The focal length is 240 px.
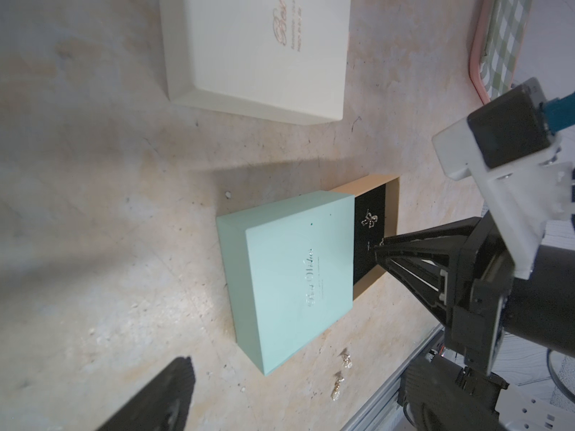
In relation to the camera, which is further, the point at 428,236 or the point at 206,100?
the point at 428,236

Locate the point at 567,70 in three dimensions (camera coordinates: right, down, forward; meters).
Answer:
(0.584, -0.285, 0.504)

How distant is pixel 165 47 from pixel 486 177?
0.163 meters

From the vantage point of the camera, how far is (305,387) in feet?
0.775

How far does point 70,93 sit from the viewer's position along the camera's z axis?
0.100 m

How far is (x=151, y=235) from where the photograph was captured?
0.126 m

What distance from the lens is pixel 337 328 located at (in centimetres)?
25.6

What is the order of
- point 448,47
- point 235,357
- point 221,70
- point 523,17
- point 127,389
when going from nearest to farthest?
point 221,70 → point 127,389 → point 235,357 → point 448,47 → point 523,17

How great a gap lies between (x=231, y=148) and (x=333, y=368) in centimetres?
24.9

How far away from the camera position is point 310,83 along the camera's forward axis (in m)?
0.133

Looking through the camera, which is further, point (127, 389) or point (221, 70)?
point (127, 389)

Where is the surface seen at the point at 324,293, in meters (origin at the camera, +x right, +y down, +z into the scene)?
(0.026, 0.052, 0.168)

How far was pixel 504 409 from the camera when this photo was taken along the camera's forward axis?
340 millimetres

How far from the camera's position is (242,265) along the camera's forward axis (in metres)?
0.133

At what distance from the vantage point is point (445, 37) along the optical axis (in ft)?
0.976

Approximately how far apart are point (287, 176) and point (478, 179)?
0.367 feet

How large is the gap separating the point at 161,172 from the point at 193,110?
0.035 meters

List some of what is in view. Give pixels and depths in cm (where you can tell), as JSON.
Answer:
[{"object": "table", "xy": [88, 223], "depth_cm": 10.9}, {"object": "tiny gold earring", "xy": [383, 241], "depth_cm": 21.4}, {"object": "mint-green drawer-style jewelry box", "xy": [290, 268], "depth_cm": 14.4}, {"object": "cream box", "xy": [254, 56], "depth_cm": 11.1}, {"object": "tan drawer", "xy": [365, 185]}]
